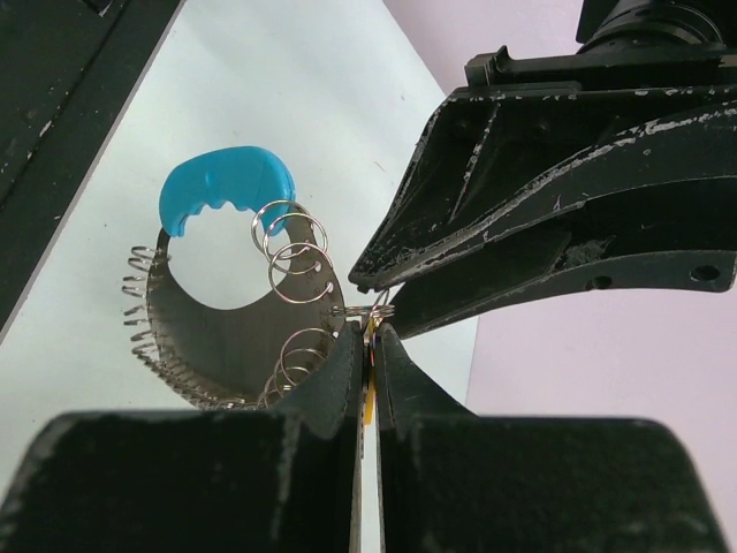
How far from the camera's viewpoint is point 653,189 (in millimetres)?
148

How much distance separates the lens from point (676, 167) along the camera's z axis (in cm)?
13.0

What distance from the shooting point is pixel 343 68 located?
604 mm

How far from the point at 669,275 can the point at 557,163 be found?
72 millimetres

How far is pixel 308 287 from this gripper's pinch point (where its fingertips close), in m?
0.025

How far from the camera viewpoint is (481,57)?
162mm

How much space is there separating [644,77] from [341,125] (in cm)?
50.2

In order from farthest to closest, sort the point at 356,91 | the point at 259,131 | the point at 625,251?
the point at 356,91
the point at 259,131
the point at 625,251

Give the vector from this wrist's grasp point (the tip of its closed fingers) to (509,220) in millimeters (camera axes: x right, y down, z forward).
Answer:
(46, -36, -1)

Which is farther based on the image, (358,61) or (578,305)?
(578,305)

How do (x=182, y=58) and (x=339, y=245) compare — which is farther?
(x=339, y=245)

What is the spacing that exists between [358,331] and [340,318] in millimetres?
15

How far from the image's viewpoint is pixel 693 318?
67.7cm

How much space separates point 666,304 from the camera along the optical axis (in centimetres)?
70.7

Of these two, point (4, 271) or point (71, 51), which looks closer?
point (4, 271)

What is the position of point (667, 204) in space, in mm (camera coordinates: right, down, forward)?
(99, -25, 151)

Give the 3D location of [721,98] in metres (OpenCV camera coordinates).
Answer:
(0.094, -0.049, 0.120)

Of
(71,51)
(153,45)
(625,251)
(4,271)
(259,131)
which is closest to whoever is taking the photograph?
(625,251)

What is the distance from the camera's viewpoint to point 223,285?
0.446 metres

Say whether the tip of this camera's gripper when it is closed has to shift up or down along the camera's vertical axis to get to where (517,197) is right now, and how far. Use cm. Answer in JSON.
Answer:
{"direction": "up", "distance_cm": 4.4}

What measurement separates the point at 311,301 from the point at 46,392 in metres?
0.293

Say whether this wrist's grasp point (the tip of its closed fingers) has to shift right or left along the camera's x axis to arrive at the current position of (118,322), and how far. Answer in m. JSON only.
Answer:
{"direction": "left", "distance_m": 0.209}

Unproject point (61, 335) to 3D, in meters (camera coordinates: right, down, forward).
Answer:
(-0.236, 0.043, 0.337)

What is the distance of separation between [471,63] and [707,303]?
70.5cm

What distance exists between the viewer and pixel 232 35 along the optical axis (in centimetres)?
46.7

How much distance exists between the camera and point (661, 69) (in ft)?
0.410

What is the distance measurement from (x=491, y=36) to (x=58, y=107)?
0.659 metres
